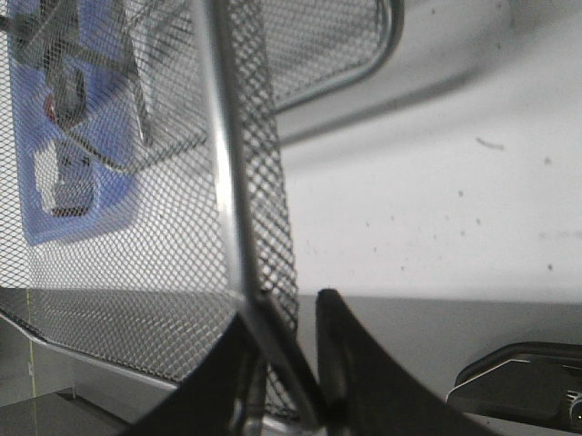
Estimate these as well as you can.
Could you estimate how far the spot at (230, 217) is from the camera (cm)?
7 centimeters, roughly.
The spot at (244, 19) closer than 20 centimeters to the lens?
yes
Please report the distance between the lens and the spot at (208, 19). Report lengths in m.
Around 0.07 meters.
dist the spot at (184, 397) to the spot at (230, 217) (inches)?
About 1 inch.
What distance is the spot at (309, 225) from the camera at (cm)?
Around 22 centimeters.
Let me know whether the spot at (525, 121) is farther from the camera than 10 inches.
no
